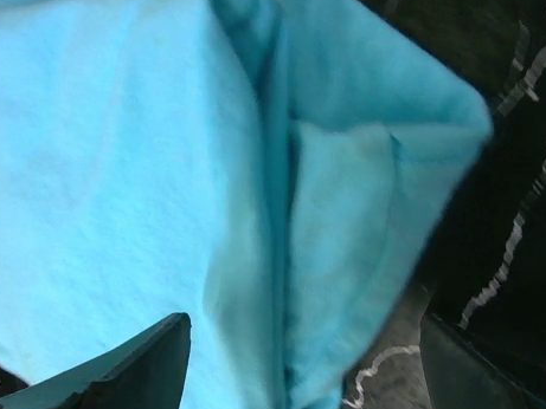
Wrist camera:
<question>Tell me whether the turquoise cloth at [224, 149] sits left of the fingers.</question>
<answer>Yes</answer>
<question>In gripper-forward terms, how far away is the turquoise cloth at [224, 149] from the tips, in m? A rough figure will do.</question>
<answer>The turquoise cloth at [224, 149] is 0.02 m ahead.</answer>
